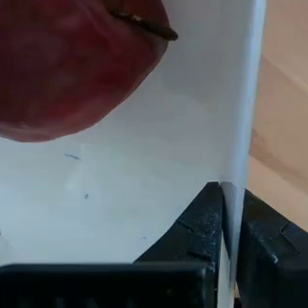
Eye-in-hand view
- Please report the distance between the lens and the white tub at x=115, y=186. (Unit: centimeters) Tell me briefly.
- Estimated at 19 centimetres.
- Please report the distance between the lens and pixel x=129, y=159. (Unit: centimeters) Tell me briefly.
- Estimated at 18 centimetres.
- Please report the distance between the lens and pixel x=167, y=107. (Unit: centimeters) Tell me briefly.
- Estimated at 16 centimetres.
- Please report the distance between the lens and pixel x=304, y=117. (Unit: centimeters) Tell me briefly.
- Estimated at 16 centimetres.
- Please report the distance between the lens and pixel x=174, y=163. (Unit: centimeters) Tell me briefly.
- Estimated at 18 centimetres.
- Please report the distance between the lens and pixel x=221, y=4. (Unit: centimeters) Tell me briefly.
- Estimated at 13 centimetres.
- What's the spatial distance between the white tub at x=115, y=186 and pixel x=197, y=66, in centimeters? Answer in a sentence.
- The distance is about 9 centimetres.
